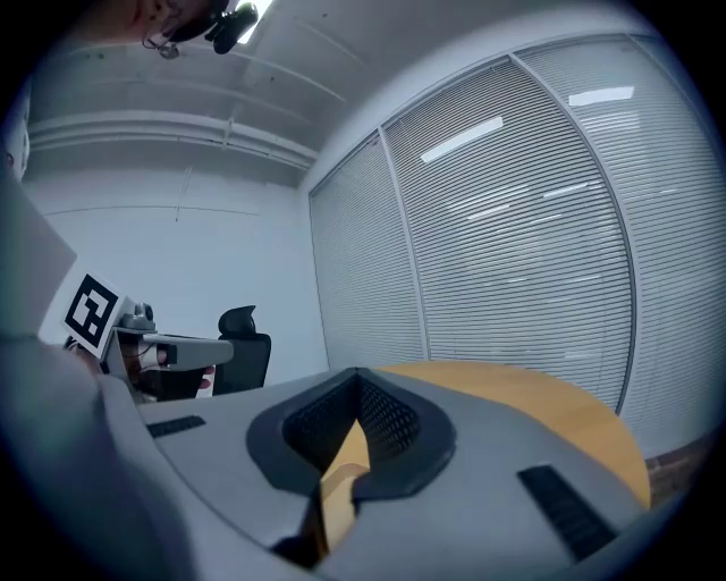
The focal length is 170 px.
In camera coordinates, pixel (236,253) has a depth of 144.2cm.
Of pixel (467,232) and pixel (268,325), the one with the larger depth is pixel (268,325).
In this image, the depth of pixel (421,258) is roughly 95.6cm.
